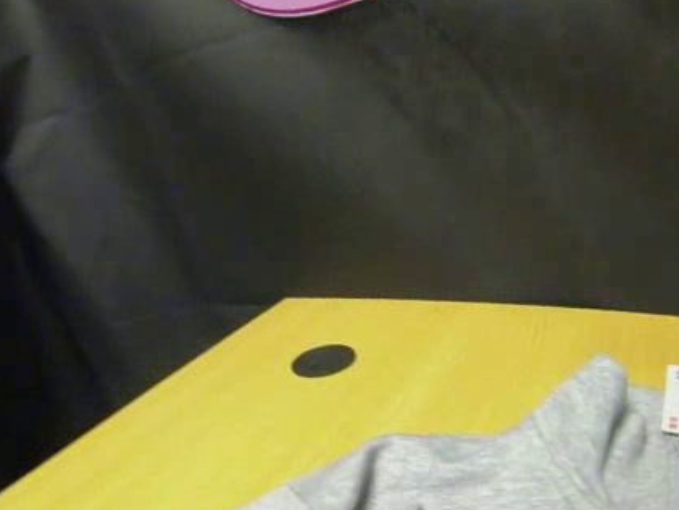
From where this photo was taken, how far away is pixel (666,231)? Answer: approximately 400 millimeters
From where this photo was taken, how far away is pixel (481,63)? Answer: approximately 430 millimeters
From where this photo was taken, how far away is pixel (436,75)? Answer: approximately 455 millimeters
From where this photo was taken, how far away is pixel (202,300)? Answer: approximately 714 millimeters
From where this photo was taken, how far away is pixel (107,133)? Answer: approximately 667 millimeters
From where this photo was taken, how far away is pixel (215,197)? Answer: approximately 636 millimeters
